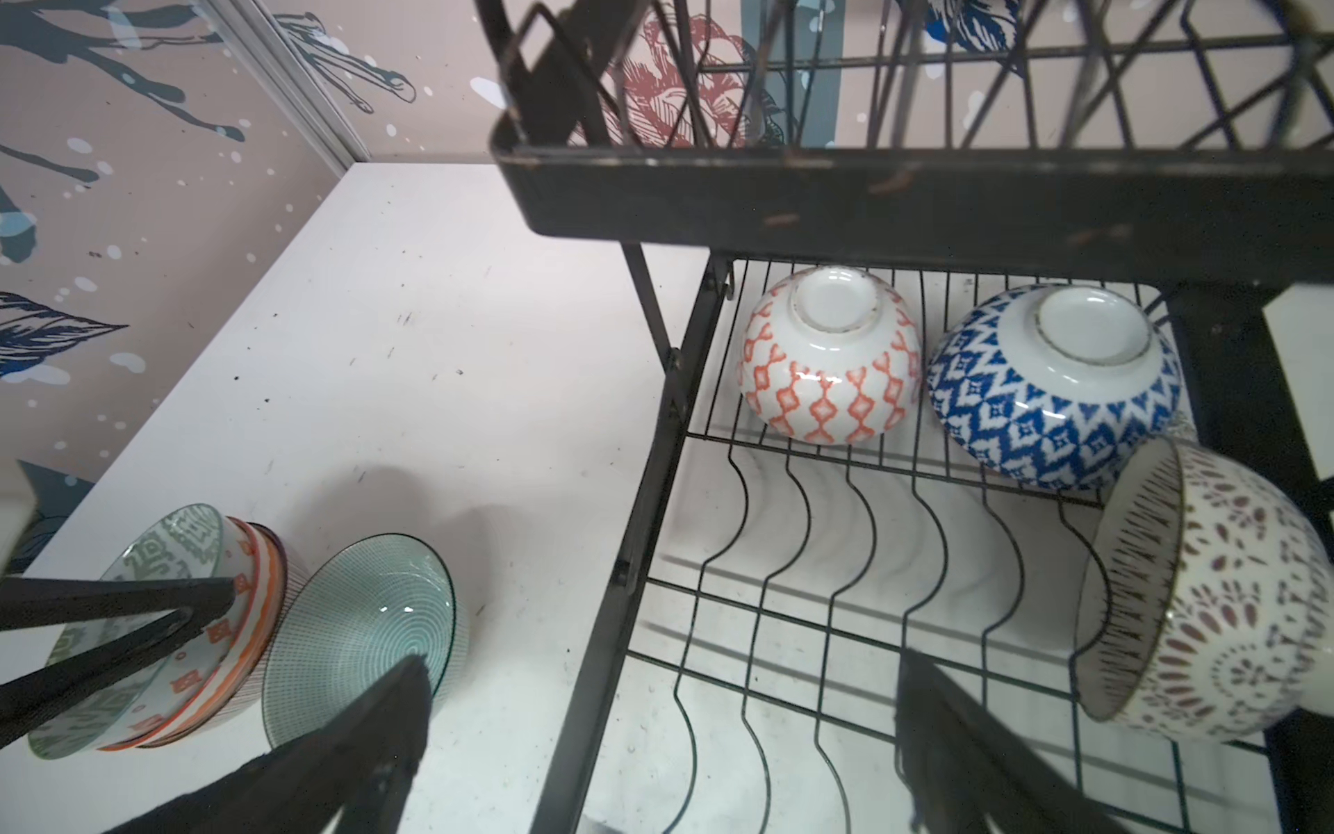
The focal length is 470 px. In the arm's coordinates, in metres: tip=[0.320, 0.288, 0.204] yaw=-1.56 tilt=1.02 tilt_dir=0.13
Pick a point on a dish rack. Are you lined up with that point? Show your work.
Dish rack: at (747, 667)
Spot straight below the gripper: (730, 704)
Gap right in the picture ≈ 0.011 m
Gap up in the picture ≈ 0.017 m
Picture right, in the arm's axes = (cos(yaw), sin(yaw)) = (cos(-1.56), sin(-1.56)) = (0.011, -1.000)
Picture up, in the arm's axes = (-sin(yaw), cos(yaw)) = (1.000, 0.011)
Move = gap right · picture right + gap up · picture up = 0.011 · (0.011, -1.000) + 0.017 · (1.000, 0.011) = (0.017, -0.011) m
Goal = tip + move = (0.320, 0.288) + (0.017, -0.011) = (0.337, 0.277) m
Length of the move = √(0.017² + (-0.011)²) = 0.02025 m
Lined up (within 0.02 m)? 0.02025 ≥ 0.02, so no
